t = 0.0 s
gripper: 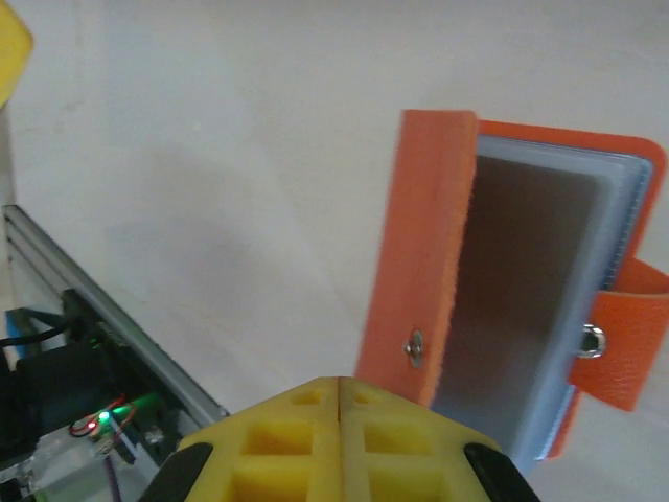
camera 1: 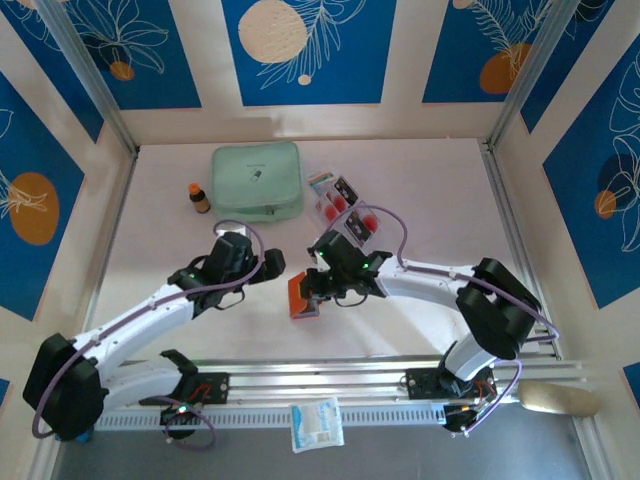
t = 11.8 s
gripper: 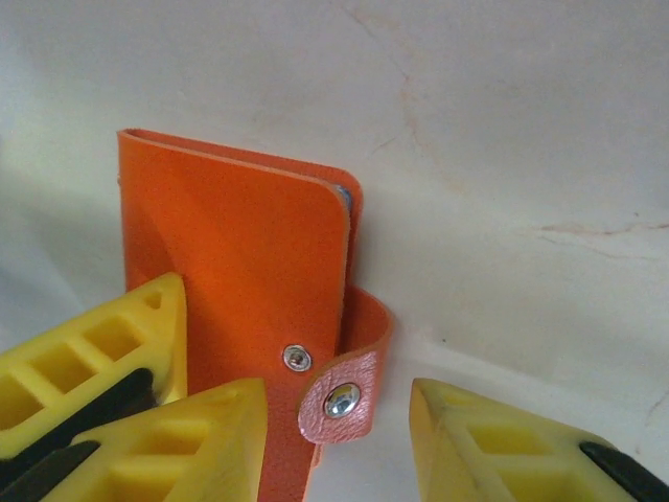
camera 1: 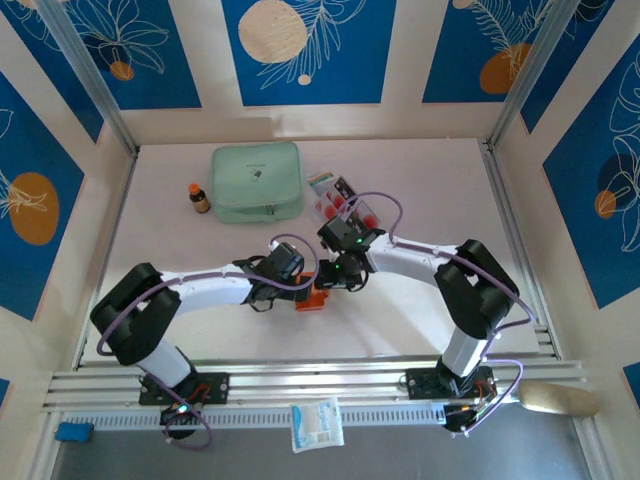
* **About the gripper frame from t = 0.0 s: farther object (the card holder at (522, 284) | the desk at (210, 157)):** the desk
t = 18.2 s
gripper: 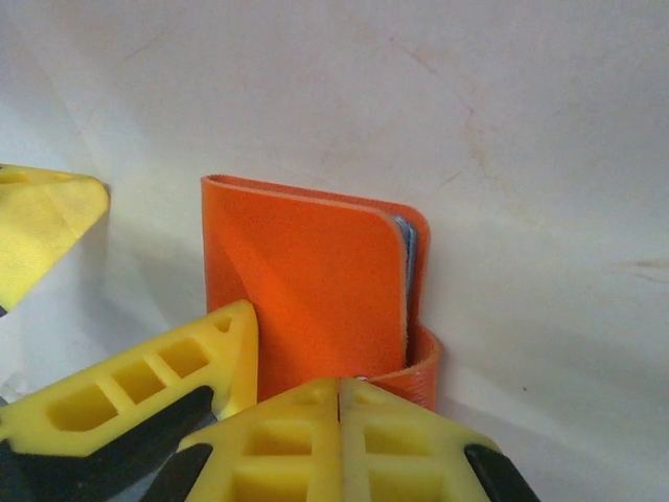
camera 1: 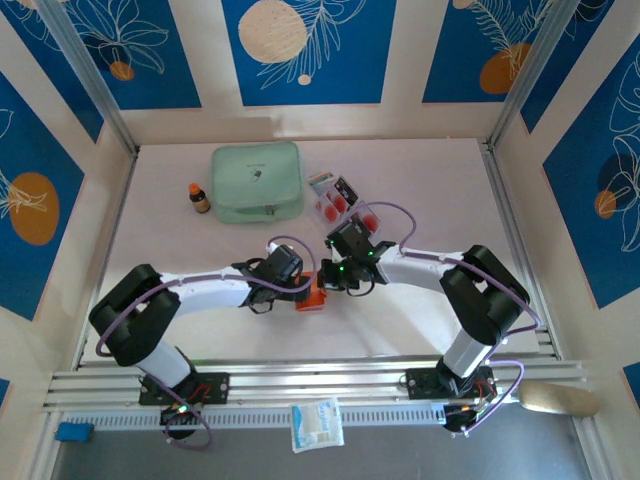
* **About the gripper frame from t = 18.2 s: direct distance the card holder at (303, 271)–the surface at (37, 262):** 13 centimetres
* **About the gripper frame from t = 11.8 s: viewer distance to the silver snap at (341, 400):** 10 centimetres
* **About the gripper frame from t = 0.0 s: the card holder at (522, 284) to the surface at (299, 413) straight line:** 8 centimetres
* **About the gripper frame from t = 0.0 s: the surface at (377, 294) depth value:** 16 centimetres
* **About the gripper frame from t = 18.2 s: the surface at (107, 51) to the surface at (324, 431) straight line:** 16 centimetres
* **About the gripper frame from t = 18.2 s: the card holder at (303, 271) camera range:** 10 centimetres
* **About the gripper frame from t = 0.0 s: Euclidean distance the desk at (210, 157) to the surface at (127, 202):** 11 centimetres
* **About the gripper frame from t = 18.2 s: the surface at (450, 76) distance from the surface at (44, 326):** 27 centimetres
